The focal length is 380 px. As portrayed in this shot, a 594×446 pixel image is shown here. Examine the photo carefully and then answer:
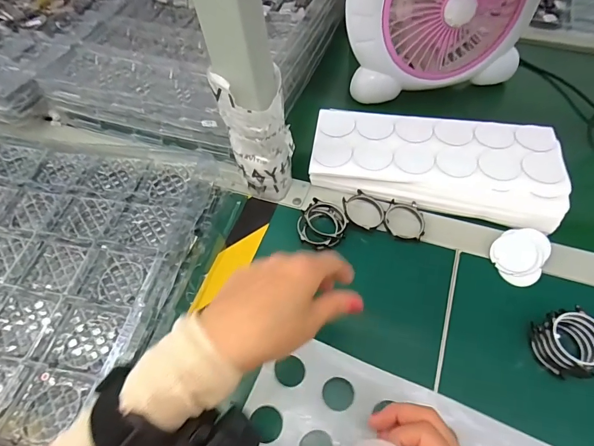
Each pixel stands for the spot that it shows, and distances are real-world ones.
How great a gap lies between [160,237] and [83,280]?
0.081m

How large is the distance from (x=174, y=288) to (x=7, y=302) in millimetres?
153

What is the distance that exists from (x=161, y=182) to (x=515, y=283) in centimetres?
39.8

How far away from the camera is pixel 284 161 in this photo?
1.360 ft

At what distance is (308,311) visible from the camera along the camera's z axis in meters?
0.249

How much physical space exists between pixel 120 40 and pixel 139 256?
1.109 ft

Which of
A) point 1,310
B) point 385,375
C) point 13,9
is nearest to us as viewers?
point 385,375

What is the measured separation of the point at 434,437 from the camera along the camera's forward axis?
253mm

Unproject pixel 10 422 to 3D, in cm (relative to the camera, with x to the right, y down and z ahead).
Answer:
(-22.5, 15.7, 31.3)

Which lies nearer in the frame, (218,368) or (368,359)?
(218,368)

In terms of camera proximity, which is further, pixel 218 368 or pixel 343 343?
pixel 343 343

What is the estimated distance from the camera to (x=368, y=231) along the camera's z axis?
0.421 m

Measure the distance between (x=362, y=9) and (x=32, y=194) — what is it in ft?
1.451

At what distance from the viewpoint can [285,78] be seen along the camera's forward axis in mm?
500

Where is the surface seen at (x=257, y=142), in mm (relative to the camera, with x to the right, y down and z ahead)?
(-38, -79, 375)

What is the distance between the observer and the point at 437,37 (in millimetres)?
467

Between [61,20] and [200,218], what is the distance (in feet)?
1.270

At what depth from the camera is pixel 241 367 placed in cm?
21.5

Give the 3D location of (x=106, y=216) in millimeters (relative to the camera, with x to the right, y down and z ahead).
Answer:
(-204, -7, 423)

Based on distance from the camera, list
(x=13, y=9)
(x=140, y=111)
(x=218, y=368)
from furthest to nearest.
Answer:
(x=13, y=9), (x=140, y=111), (x=218, y=368)

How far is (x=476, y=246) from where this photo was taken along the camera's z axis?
39.9cm

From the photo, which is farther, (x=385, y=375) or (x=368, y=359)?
(x=368, y=359)

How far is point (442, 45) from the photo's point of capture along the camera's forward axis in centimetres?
47.3
